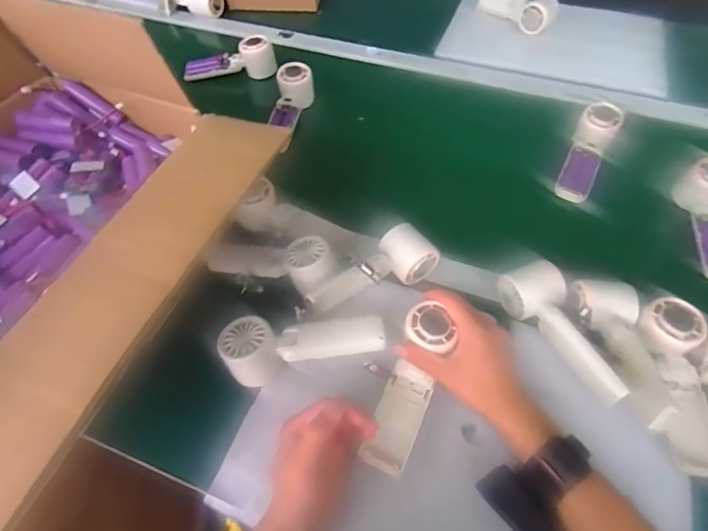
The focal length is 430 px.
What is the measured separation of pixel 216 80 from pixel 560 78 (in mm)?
616

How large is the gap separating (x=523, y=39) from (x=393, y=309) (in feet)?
2.10

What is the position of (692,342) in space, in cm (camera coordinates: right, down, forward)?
(33.3, 7.6, 41.8)

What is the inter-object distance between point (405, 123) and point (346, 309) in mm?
439

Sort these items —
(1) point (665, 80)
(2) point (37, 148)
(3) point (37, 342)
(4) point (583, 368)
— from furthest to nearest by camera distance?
1. (1) point (665, 80)
2. (2) point (37, 148)
3. (4) point (583, 368)
4. (3) point (37, 342)

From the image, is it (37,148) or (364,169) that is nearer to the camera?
(37,148)

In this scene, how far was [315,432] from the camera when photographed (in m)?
0.34

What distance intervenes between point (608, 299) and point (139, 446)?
21.62 inches

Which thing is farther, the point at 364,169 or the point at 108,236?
the point at 364,169

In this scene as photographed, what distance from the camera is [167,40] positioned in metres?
0.92

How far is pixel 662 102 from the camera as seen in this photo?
692 millimetres

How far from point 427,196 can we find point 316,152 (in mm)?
228

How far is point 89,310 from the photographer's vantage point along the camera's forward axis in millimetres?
372

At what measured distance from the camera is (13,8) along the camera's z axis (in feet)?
1.41

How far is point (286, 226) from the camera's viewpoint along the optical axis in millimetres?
558

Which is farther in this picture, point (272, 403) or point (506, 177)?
point (506, 177)

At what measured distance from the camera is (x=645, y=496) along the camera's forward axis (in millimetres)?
396

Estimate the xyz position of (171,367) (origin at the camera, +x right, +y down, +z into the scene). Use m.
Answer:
(-0.216, 0.121, 0.512)

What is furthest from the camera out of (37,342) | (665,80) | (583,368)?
(665,80)

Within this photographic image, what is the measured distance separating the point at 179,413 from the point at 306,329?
22.0 cm

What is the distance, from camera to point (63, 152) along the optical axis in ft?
1.61

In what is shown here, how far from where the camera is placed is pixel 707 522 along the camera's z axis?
379 mm

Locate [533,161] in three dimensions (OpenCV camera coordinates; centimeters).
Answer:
(32.1, -18.6, 76.4)
